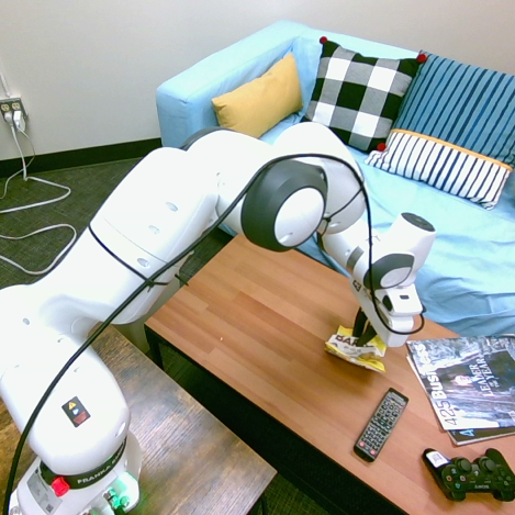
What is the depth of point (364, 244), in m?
0.775
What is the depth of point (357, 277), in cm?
78.5
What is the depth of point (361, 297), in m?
0.958
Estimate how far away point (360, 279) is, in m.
0.779
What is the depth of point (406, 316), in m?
0.831
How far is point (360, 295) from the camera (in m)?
0.963
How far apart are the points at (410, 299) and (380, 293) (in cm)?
5.5
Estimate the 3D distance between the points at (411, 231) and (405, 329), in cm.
20.5
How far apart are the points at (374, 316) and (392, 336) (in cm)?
7.0
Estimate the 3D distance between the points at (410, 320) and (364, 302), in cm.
12.5
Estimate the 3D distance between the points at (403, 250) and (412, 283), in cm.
11.9
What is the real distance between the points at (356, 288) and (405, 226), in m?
0.244
